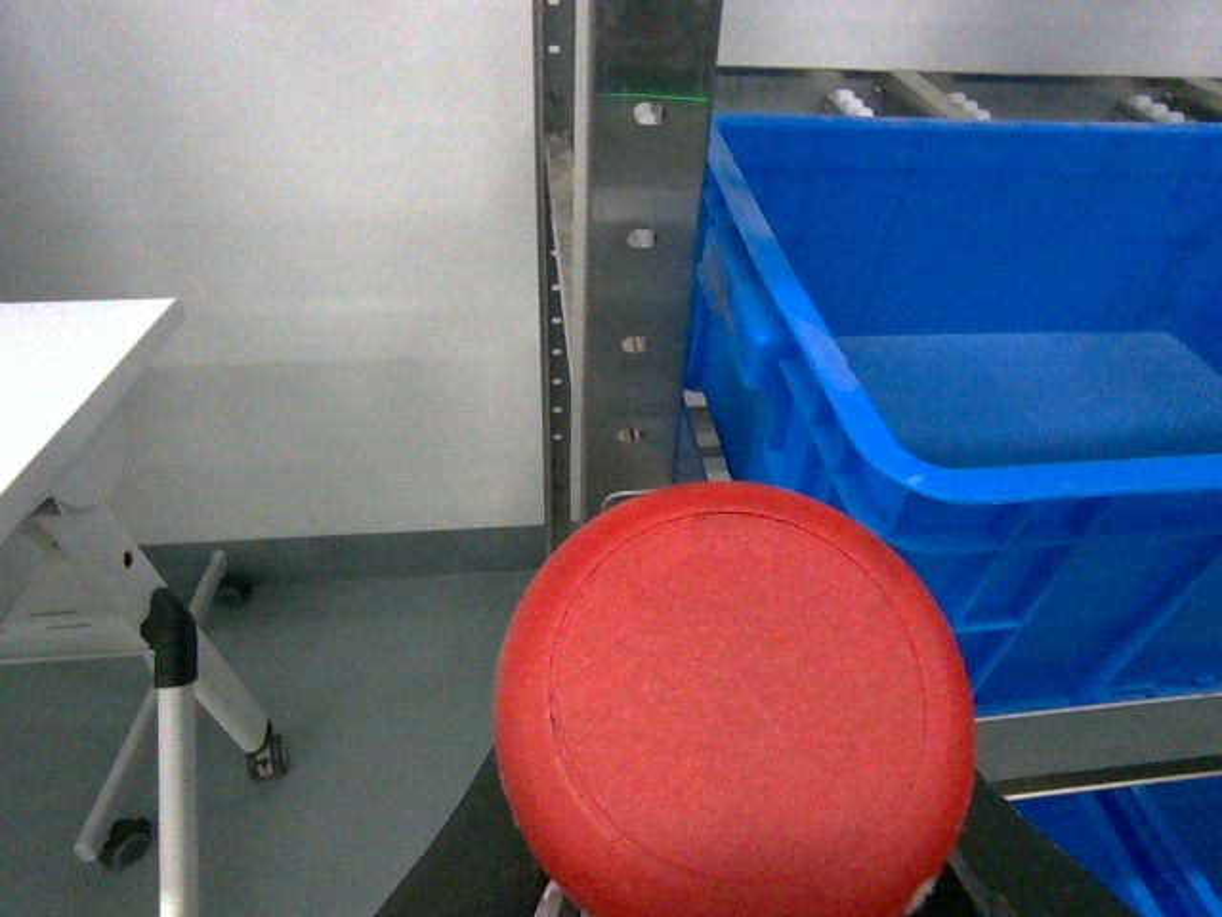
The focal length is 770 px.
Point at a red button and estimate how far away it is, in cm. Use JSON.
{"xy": [736, 709], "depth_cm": 5.7}
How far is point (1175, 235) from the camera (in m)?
0.562
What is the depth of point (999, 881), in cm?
6.3
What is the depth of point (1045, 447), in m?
0.515
